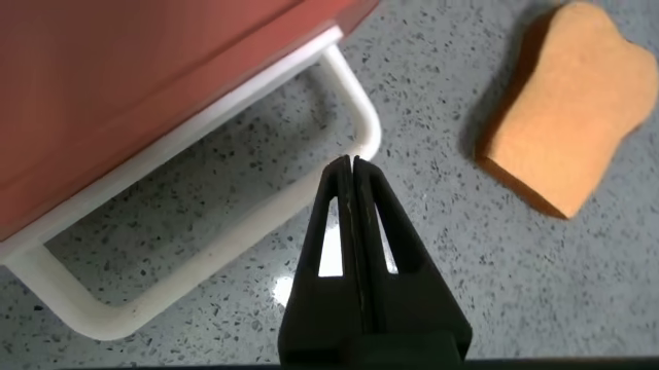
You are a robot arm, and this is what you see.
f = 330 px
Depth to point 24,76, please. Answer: That's 8.9 centimeters.
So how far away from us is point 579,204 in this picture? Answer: Maybe 20.5 centimeters.
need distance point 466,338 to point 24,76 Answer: 12.6 centimeters or so.
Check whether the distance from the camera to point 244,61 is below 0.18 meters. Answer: yep
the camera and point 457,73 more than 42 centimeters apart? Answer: nope
